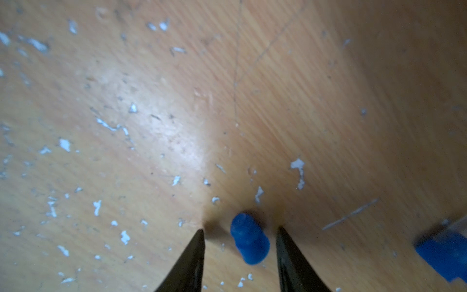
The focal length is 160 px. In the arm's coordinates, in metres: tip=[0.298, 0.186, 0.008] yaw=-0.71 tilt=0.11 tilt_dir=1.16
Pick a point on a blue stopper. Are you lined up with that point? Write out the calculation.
Blue stopper: at (252, 241)
Where the gripper would land: (237, 237)
Error right in the image ≈ 0.008 m
Error up in the image ≈ 0.008 m (measured in the arm's xy plane; from this camera angle, the point appears below the landing spot)
Image right, in the arm's axes = (cos(yaw), sin(yaw)) = (cos(-0.71), sin(-0.71)) = (0.758, -0.652)
Image up, in the arm's axes = (-sin(yaw), cos(yaw)) = (0.652, 0.758)
Move = error right × image right + error up × image up = 0.008 × (0.758, -0.652) + 0.008 × (0.652, 0.758) = (0.011, 0.001) m
Target = tip + move = (0.298, 0.186) + (0.011, 0.001) = (0.309, 0.187) m
Distance to move = √(0.011² + 0.001²) = 0.011 m
Lined up (within 0.02 m)? 0.011 < 0.02, so yes
